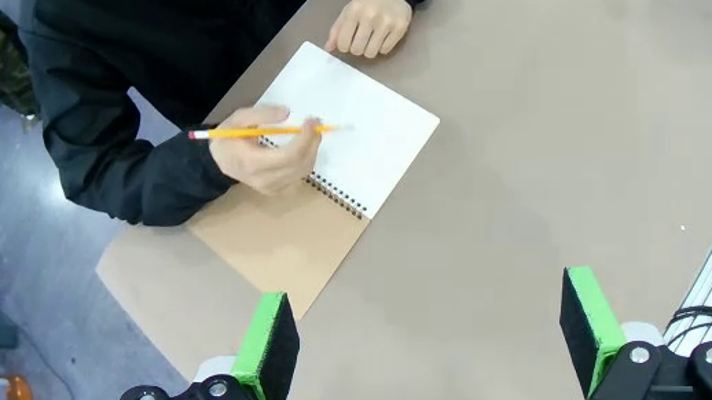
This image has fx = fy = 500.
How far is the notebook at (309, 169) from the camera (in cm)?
59.8
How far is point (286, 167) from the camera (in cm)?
48.2
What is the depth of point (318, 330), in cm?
52.1
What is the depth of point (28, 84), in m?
1.615
